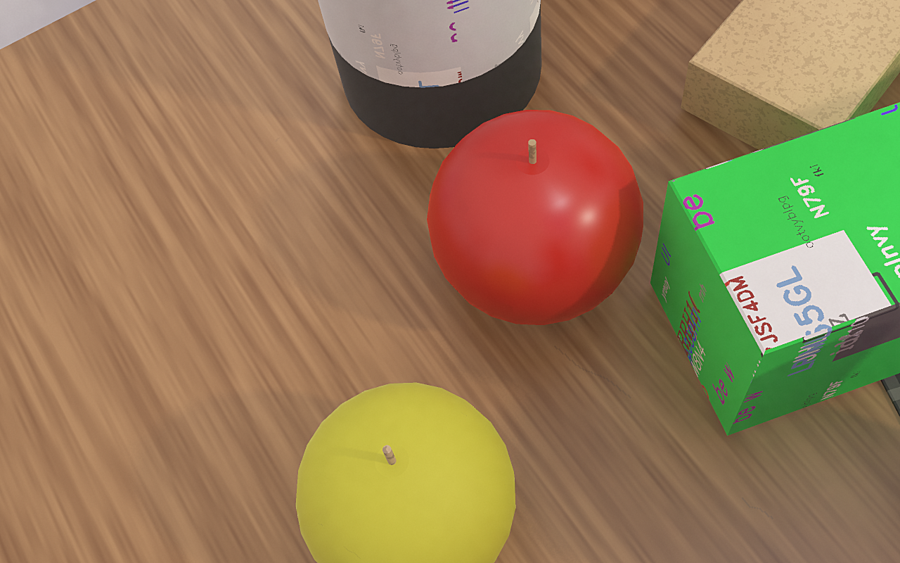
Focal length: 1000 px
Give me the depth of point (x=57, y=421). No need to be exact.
I'd say 38 centimetres.
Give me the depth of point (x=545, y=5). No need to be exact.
I'd say 45 centimetres.
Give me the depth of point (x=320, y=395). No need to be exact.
I'd say 37 centimetres.
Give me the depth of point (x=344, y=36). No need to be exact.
I'd say 38 centimetres.
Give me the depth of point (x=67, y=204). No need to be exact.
I'd say 42 centimetres.
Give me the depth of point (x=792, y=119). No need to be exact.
I'd say 38 centimetres.
